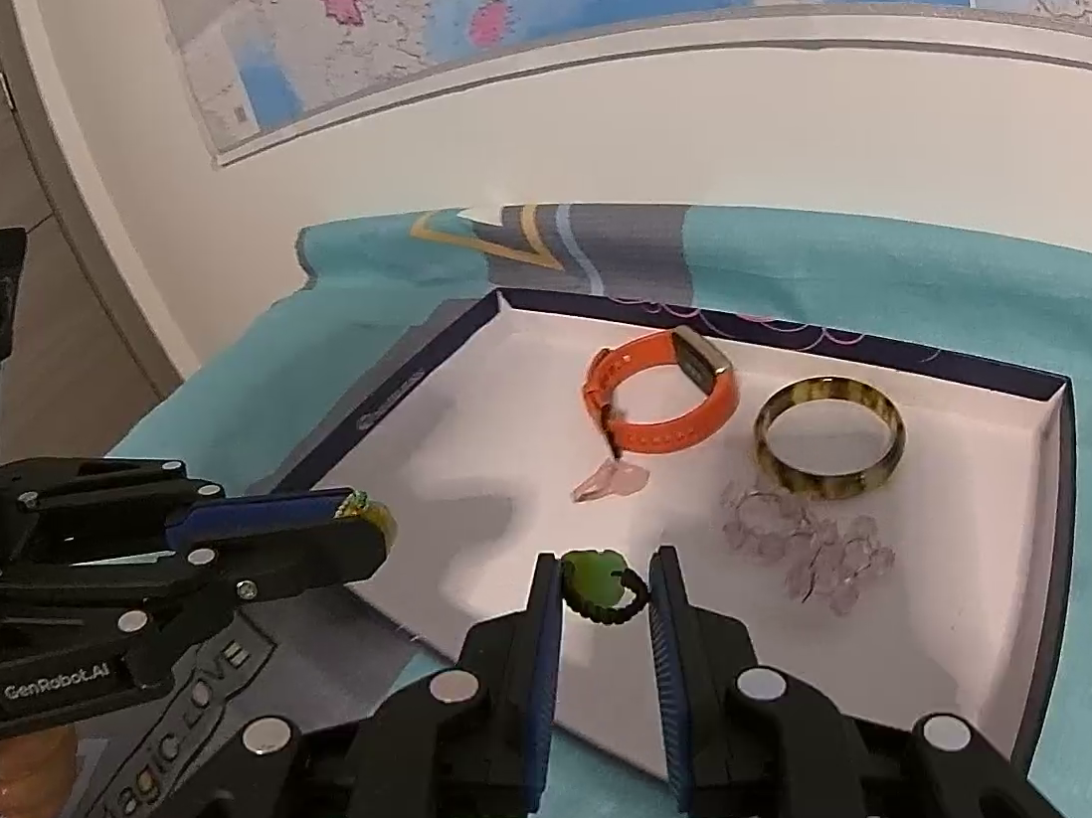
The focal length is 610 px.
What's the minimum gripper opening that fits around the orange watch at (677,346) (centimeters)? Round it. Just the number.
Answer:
6
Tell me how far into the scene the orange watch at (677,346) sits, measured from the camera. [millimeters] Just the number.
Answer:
281
